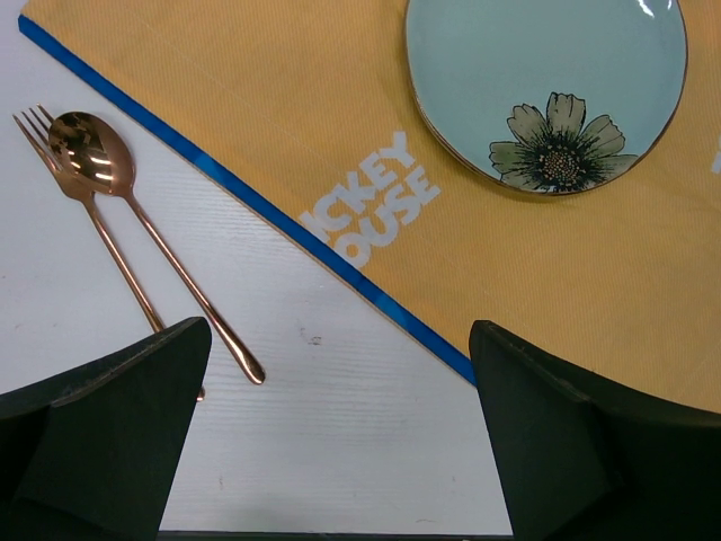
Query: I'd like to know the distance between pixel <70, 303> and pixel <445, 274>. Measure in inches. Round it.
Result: 10 inches or so.
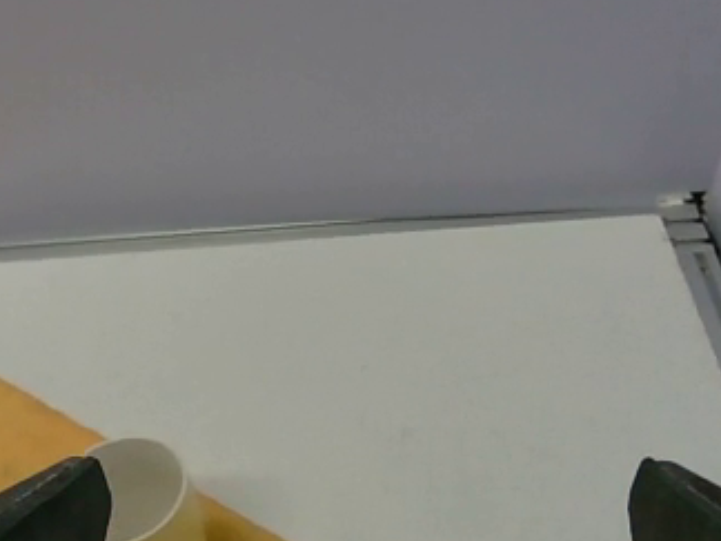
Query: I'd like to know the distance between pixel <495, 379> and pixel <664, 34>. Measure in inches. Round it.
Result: 12 inches or so.
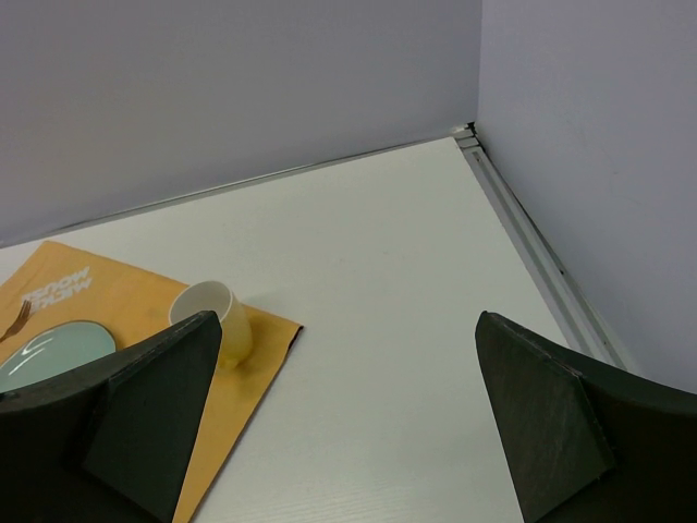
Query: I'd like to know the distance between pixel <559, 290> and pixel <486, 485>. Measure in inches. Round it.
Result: 10 inches or so.
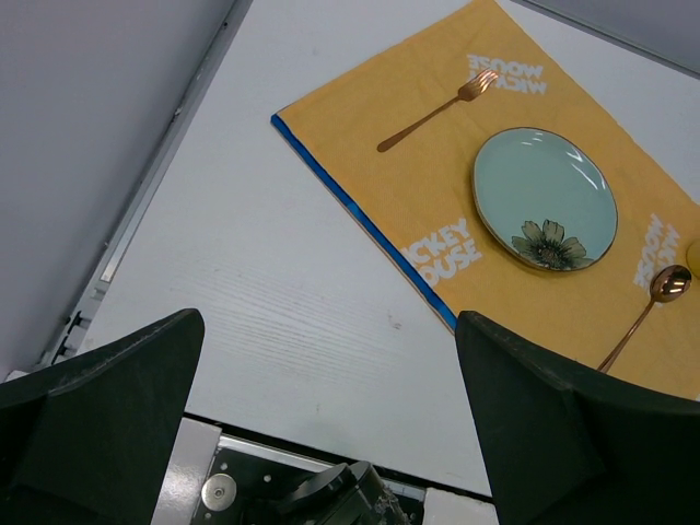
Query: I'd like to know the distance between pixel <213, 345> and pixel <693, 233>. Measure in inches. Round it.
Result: 25 inches or so.
